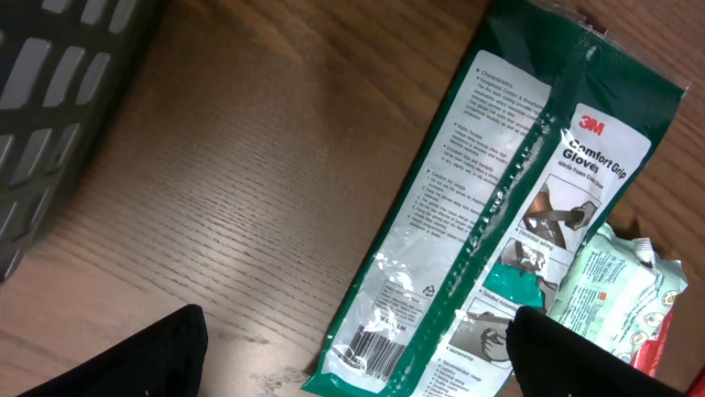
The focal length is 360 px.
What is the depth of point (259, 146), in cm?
22.6
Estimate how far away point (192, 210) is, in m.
0.231
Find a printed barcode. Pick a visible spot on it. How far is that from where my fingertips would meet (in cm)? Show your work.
Where the fingertips would meet: at (351, 325), depth ≈ 9.5 cm
Printed barcode: at (372, 354), depth ≈ 25.1 cm
Ahead = object depth - fingertip depth = 25.1 - 9.5 = 15.6 cm
Right of the fingertips ≈ 1.3 cm
Down from the fingertips ≈ 7.5 cm
Straight-line distance = √(ahead² + right² + down²) = √(15.6² + 1.3² + 7.5²) = 17.4 cm
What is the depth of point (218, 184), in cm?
22.9
